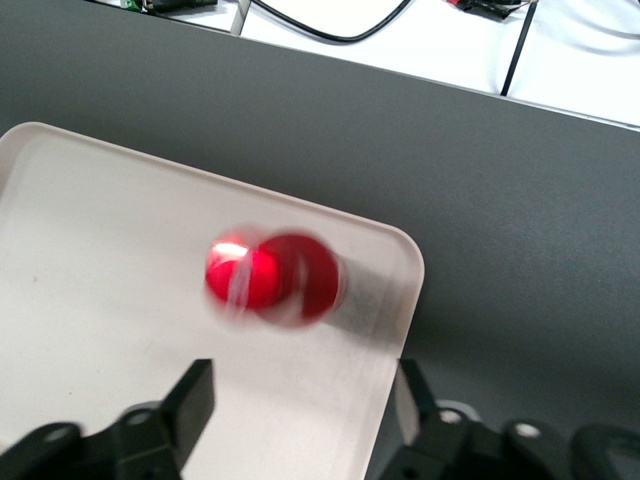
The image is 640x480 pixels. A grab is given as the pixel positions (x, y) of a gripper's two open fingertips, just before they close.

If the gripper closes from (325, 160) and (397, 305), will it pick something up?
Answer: No

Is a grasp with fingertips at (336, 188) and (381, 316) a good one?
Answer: No

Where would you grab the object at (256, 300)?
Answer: [[258, 215], [299, 344]]

